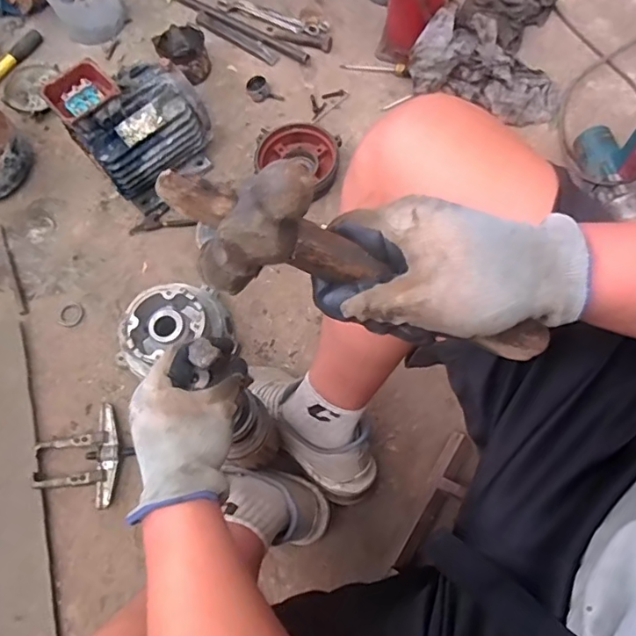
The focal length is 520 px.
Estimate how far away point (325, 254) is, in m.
0.316
